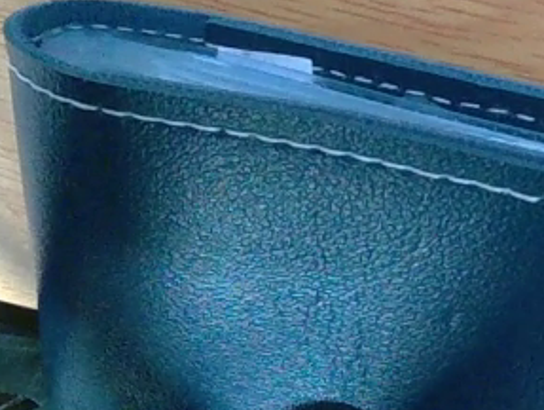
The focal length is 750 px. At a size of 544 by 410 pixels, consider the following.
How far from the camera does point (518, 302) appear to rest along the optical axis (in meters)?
0.07

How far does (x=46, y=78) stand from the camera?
3.11 inches

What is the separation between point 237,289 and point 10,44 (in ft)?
0.11

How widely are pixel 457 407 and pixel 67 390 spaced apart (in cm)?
5.5

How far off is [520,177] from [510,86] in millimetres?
14

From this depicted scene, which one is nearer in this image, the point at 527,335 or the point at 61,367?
the point at 527,335

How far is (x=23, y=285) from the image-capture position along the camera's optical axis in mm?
127

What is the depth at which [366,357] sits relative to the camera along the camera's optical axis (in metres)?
0.08

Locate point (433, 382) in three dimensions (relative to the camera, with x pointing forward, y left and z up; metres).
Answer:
(0.080, -0.018, -0.020)

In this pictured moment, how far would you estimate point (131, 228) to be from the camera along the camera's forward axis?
3.35 inches

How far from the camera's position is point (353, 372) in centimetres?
8.4

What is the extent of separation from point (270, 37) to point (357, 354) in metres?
0.04

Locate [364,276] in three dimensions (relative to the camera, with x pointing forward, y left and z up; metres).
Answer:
(0.077, -0.010, -0.007)

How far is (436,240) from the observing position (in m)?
0.07

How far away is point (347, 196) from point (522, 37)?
2.5 cm

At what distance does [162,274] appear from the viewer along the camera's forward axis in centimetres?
8.7

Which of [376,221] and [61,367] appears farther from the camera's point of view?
[61,367]

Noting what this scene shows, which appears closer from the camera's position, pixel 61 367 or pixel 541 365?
pixel 541 365

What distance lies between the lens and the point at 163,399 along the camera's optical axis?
0.320ft

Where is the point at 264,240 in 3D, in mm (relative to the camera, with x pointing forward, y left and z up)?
(80, 1, -4)
